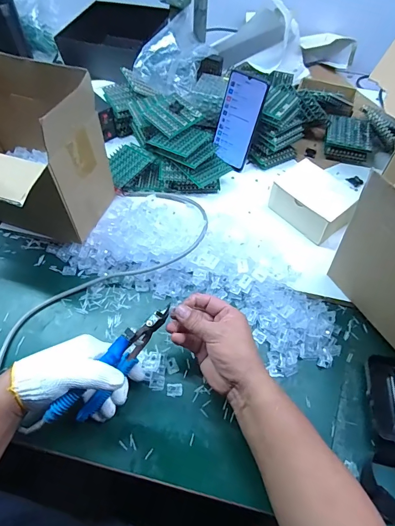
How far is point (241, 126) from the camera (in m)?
0.662
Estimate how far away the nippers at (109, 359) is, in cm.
44.6
